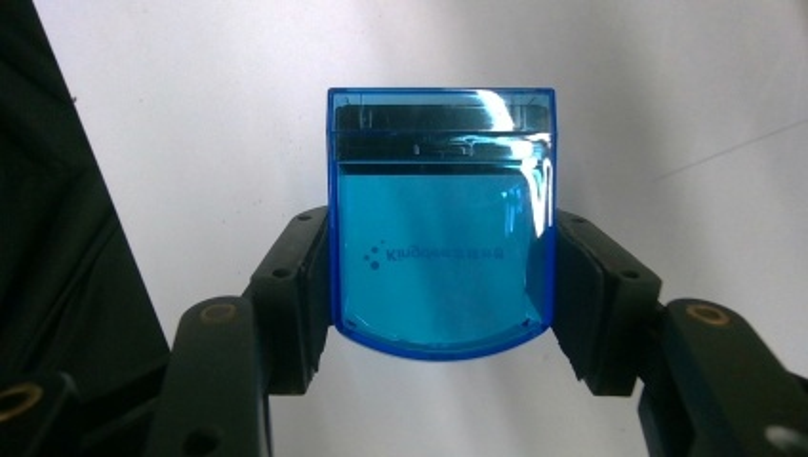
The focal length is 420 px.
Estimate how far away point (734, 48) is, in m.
0.157
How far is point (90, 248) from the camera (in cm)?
24.7
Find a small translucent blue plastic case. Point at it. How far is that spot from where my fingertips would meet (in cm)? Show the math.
Where the fingertips would meet: at (436, 252), depth ≈ 11.2 cm
Small translucent blue plastic case: at (441, 153), depth ≈ 8.7 cm
Forward = object depth - fingertip depth = 8.7 - 11.2 = -2.5 cm
Right of the fingertips ≈ -0.1 cm
Down from the fingertips ≈ -2.2 cm
Straight-line distance = √(forward² + right² + down²) = √((-2.5)² + (-0.1)² + (-2.2)²) = 3.3 cm
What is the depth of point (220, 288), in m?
0.176
